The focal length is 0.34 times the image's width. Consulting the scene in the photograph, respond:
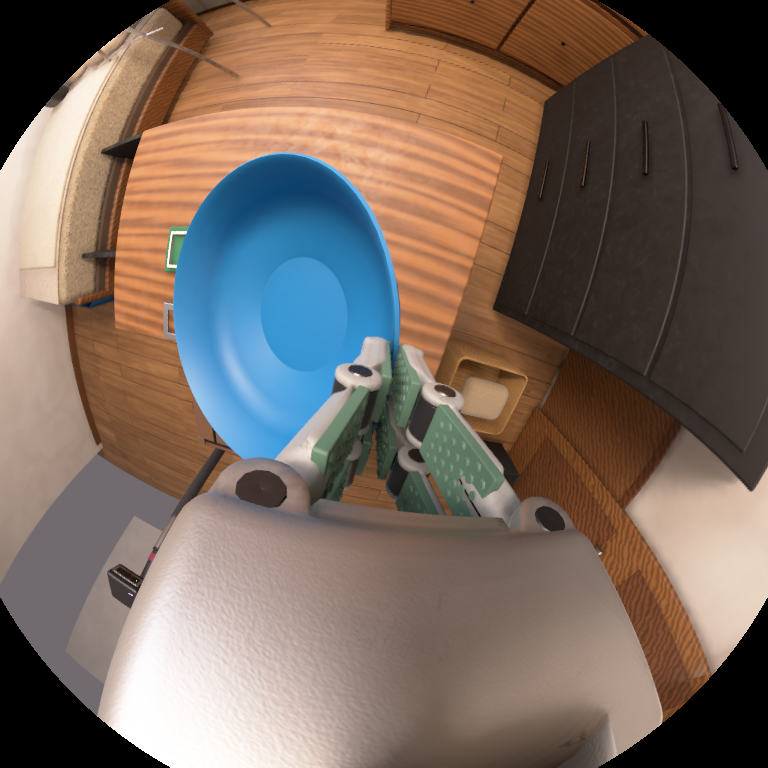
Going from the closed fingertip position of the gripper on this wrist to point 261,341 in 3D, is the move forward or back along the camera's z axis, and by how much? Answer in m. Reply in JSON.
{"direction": "forward", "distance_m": 0.136}

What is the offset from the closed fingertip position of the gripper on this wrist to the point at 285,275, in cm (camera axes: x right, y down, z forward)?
(-9.5, -11.3, 10.1)

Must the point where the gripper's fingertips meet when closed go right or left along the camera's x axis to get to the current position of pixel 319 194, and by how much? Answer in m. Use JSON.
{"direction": "left", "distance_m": 0.048}

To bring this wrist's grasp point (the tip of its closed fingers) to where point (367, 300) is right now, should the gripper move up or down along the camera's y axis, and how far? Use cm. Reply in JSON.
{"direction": "up", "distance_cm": 7.1}

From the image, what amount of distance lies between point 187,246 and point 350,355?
0.20 m

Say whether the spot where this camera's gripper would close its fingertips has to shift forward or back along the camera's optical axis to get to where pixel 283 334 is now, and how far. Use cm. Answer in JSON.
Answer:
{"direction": "forward", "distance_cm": 12.3}

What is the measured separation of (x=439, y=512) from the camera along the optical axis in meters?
0.08

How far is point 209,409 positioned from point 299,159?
9.77 inches

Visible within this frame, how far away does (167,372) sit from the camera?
147.3 cm

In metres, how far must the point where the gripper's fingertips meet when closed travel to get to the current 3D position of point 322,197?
0.16

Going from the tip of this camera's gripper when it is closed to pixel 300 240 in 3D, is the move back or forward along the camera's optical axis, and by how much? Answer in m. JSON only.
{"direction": "forward", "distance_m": 0.076}

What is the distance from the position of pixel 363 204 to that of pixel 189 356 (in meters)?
0.25

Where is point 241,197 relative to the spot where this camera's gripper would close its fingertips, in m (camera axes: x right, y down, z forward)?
(-0.123, -0.170, 0.038)

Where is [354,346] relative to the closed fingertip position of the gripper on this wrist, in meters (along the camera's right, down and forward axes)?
(-0.023, -0.038, 0.086)

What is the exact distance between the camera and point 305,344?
24.4cm

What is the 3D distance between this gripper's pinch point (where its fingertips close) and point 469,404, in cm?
118.0

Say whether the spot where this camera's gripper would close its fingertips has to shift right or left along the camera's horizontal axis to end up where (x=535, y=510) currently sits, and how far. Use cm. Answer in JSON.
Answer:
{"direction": "right", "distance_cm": 3.3}

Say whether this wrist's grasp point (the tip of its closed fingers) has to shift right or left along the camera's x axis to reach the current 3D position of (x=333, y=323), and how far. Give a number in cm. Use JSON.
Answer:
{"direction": "left", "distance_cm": 4.3}

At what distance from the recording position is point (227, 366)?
0.874 ft

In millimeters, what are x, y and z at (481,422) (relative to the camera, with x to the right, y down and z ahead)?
(559, 221, 1439)
